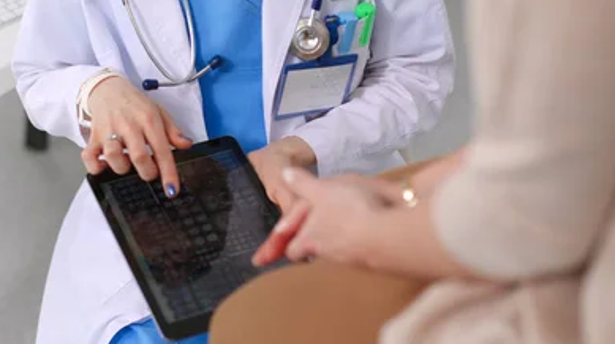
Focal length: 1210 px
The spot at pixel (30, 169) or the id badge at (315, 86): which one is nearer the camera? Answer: id badge at (315, 86)
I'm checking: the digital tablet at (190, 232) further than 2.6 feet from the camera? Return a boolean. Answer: True
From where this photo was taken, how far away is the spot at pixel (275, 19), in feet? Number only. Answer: 4.7
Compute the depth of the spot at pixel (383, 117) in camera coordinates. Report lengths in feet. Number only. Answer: 4.8
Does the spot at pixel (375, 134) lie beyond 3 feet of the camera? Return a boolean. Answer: True
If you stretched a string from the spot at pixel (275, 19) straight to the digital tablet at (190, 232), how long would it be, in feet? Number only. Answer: 0.9
